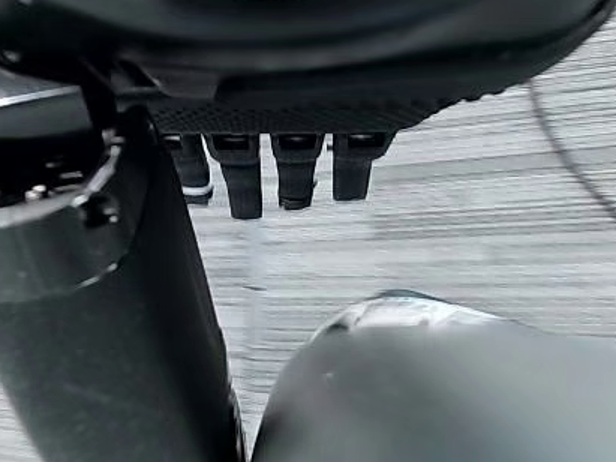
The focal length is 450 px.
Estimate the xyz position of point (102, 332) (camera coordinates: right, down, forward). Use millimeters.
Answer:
(-27, 13, 57)

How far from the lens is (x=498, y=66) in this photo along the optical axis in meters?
0.065

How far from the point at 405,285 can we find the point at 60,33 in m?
0.577

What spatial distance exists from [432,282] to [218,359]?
1.789 ft

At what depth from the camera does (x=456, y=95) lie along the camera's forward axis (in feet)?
0.234

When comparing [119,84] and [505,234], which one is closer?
[119,84]

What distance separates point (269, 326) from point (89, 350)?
58.8cm

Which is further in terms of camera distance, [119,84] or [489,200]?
[489,200]

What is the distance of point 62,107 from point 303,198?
13.1 cm

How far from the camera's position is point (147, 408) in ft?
0.214

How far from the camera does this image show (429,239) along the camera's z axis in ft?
1.957

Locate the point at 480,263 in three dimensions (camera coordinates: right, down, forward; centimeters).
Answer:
(20.6, 4.0, 58.3)

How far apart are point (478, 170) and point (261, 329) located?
0.348 m

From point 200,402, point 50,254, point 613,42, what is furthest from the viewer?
point 613,42

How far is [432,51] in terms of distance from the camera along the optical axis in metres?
0.059

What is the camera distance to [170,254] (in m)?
0.060

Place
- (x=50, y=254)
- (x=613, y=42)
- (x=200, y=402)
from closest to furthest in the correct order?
(x=50, y=254) < (x=200, y=402) < (x=613, y=42)

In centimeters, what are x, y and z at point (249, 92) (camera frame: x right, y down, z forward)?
(-0.8, -1.9, 6.3)

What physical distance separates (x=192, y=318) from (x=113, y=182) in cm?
2.4

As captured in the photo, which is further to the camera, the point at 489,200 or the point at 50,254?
the point at 489,200

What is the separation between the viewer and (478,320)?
0.105 metres

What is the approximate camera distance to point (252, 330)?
639 millimetres

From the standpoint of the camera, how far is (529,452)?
67mm
